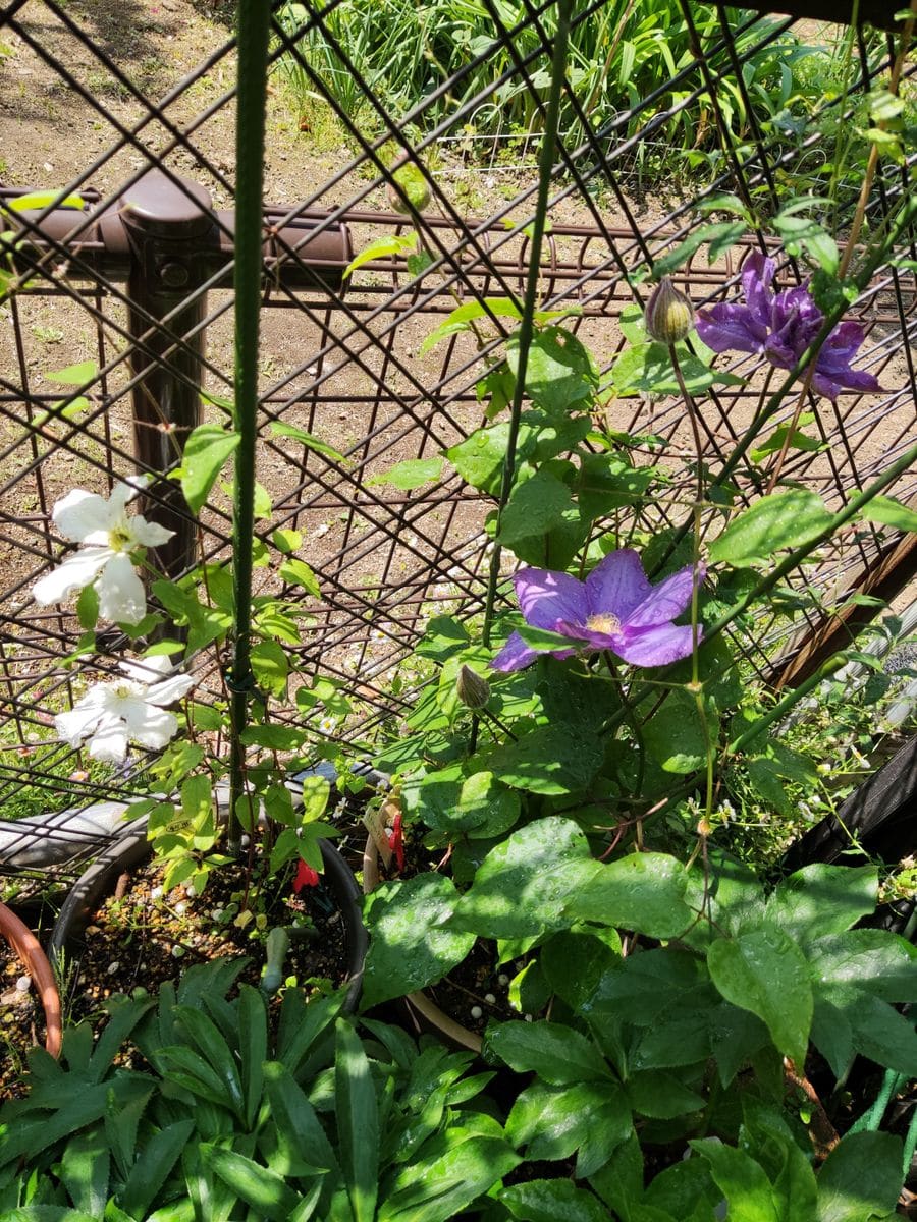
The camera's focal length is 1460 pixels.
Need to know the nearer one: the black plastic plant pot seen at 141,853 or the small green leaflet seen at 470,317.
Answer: small green leaflet
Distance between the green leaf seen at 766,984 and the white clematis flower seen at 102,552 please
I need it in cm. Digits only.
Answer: 52.4
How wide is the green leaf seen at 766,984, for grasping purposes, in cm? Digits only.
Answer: 5.3
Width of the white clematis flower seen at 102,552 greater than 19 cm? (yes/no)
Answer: no
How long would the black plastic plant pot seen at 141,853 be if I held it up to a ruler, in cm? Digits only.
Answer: 26.5
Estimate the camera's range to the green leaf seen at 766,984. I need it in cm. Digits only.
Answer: 91.8
